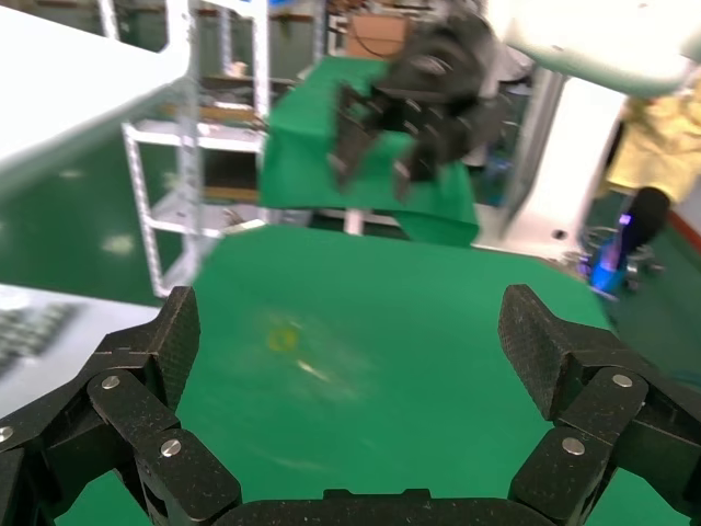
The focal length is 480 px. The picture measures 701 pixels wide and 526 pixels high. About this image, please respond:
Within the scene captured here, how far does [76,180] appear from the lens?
278.7 centimetres

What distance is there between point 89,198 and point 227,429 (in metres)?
2.581

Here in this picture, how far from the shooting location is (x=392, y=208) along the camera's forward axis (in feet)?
5.052

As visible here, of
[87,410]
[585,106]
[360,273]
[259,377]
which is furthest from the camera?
[585,106]

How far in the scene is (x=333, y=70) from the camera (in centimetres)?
202.8

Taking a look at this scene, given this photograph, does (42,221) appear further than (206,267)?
Yes

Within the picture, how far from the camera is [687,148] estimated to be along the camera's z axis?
6.972 feet

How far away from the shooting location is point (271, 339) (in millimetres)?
593

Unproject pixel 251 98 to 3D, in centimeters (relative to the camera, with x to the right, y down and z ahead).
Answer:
(-38.4, -63.6, 181.7)

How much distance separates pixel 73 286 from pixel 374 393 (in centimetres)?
188.8

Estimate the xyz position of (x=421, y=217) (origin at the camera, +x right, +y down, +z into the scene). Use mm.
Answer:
(219, -143, 1529)

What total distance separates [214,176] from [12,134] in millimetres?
1711

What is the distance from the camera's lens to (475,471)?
1.543 ft

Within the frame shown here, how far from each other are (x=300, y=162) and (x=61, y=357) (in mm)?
914

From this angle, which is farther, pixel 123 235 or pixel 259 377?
pixel 123 235

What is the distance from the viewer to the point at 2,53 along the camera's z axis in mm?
503

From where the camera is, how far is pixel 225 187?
1958mm

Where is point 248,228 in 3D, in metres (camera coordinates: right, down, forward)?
(-0.180, -0.060, 0.823)

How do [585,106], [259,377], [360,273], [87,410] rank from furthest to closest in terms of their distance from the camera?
[585,106] > [360,273] > [259,377] > [87,410]

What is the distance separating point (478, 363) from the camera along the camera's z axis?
0.601m

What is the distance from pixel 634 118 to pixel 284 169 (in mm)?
1651

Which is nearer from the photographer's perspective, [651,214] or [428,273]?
[428,273]

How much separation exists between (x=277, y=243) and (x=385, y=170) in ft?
2.467
